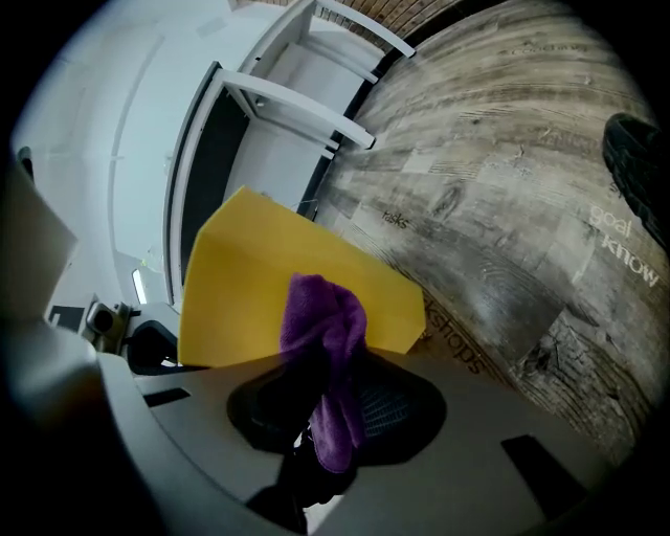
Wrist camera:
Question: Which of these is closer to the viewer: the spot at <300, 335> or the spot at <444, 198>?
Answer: the spot at <300, 335>

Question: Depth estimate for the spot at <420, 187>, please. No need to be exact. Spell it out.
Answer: thirty-one centimetres

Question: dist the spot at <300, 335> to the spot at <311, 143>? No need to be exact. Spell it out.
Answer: one hundred forty-five centimetres

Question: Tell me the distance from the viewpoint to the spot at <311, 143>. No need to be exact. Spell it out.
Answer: one hundred seven centimetres

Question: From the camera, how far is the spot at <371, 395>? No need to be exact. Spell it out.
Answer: eight centimetres

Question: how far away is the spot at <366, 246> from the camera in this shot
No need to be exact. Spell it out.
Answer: forty-four centimetres

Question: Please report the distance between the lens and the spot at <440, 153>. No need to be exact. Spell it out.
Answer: twenty-seven centimetres

